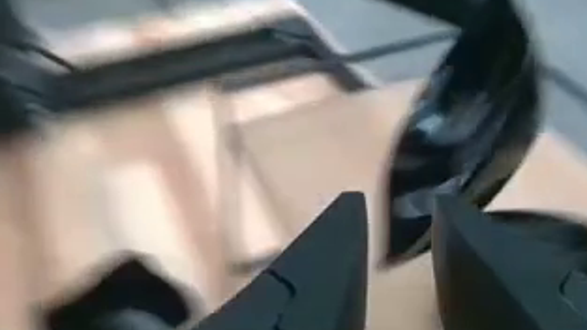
[request] camera-to-spot at [194, 147] minus camera-to-spot at [546, 284]?
[reply] approx. 55.9cm
[request] Which one is deeper in the image, the spot at [19, 270] or the spot at [51, 4]?
[reply] the spot at [51, 4]
[request] Ranking the spot at [355, 30] and the spot at [72, 203] by distance from the camera, which comes out farther?
[reply] the spot at [355, 30]
